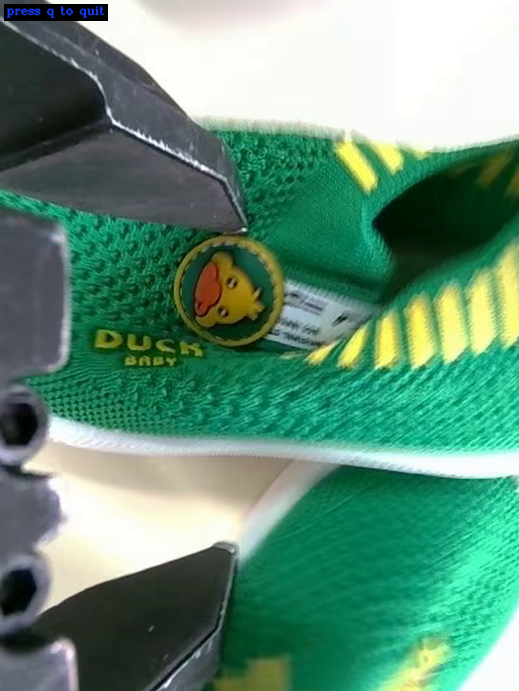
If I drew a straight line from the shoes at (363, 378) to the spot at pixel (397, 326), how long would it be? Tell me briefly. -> It comes to 1.2 cm.
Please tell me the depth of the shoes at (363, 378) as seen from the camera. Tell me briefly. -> The shoes at (363, 378) sits about 9.5 cm away.
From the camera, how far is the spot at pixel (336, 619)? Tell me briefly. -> Maybe 8.1 cm.
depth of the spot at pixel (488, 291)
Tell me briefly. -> 9.3 cm from the camera.
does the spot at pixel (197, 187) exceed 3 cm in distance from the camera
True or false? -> True.
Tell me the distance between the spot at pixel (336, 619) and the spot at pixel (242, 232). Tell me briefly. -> Looks like 7.7 cm.
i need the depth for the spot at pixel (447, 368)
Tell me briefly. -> 9.4 cm or so.
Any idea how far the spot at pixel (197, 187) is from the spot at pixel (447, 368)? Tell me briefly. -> Somewhere around 5.5 cm.
